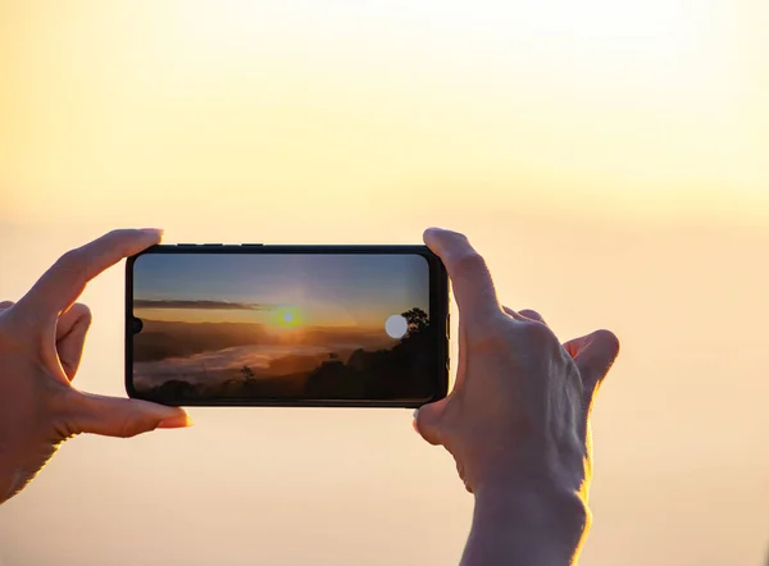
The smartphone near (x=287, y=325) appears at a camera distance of fifty-three centimetres.
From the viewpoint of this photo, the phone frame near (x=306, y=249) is fifty-three centimetres away.
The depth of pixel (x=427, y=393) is fifty-two centimetres.
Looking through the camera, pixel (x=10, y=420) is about fifty-one centimetres away.
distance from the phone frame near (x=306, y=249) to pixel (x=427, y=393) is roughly nine centimetres
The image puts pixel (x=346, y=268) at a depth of fifty-three centimetres.
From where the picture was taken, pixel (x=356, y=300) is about fifty-three centimetres away.
